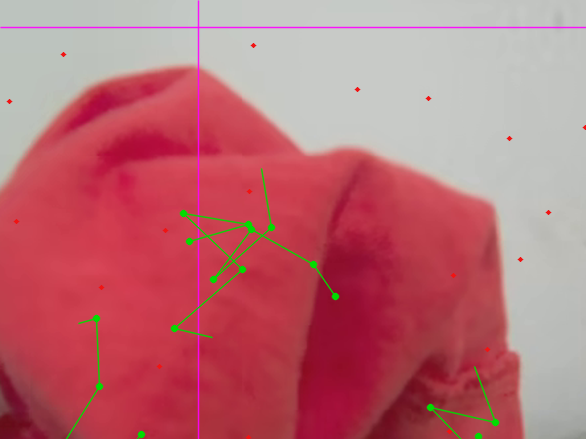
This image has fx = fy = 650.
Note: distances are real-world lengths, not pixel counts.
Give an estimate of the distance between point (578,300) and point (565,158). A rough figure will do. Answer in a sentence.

Measured point to point, point (578,300) and point (565,158) are 125 millimeters apart.

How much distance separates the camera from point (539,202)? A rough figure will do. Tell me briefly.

Point (539,202) has a depth from the camera of 568 millimeters.

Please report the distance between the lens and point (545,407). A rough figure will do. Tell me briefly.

The z-distance from the camera to point (545,407) is 612 millimeters.

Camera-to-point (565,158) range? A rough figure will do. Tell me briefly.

Point (565,158) sits 555 millimeters from the camera.

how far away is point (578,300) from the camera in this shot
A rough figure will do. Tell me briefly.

Point (578,300) appears at a camera distance of 580 millimeters.

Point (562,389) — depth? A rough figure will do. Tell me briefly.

In camera coordinates, point (562,389) has a depth of 605 millimeters.

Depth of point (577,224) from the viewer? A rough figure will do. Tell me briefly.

Looking through the camera, point (577,224) is about 565 millimeters away.

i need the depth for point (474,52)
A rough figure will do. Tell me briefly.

The distance between the lens and point (474,52) is 552 millimeters.

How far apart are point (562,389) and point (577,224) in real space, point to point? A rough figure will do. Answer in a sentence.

Taking depth into account, point (562,389) and point (577,224) are 159 millimeters apart.

